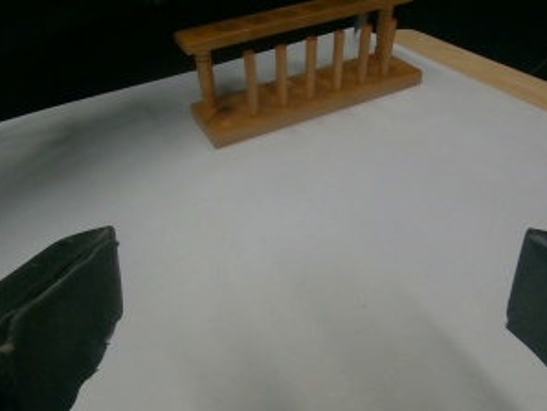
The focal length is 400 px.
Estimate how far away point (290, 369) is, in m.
0.211
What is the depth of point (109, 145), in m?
0.378
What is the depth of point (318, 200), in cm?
30.6
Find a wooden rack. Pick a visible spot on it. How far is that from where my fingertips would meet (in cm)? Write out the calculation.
Where the fingertips would meet: at (304, 243), depth ≈ 11.2 cm
Wooden rack: at (256, 111), depth ≈ 37.4 cm
Forward = object depth - fingertip depth = 37.4 - 11.2 = 26.2 cm
Right of the fingertips ≈ -2.5 cm
Down from the fingertips ≈ -10.8 cm
Total distance = sqrt(forward^2 + right^2 + down^2) = sqrt(26.2^2 + (-2.5)^2 + (-10.8)^2) = 28.4 cm
